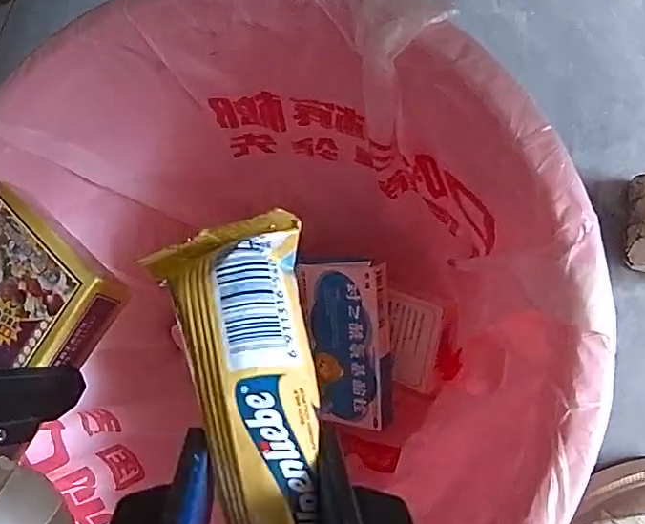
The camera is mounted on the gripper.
Please tell me whether the yellow Alpenliebe candy wrapper at (260, 382) or the spot at (365, 66) is farther from the camera.
the spot at (365, 66)
Depth reading at the spot at (203, 134)? (in inches)
11.2 inches
How far off is the box at (19, 297) from whoever took this picture? (in inches)
5.9 inches
Tell me the distance between the box at (19, 297) and the spot at (203, 134). (in inches)
6.1 inches
Is the spot at (409, 13) out past 15 inches from the camera?
no
How far from the camera would you say the spot at (565, 77) is? (in inches)
17.0 inches
